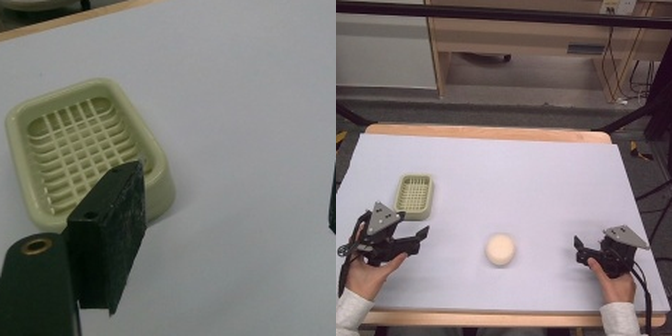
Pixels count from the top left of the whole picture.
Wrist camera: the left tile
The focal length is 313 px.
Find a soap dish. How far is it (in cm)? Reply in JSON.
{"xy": [62, 126], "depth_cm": 23.0}
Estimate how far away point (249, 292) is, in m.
0.172
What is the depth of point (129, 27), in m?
0.360
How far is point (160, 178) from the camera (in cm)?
18.4
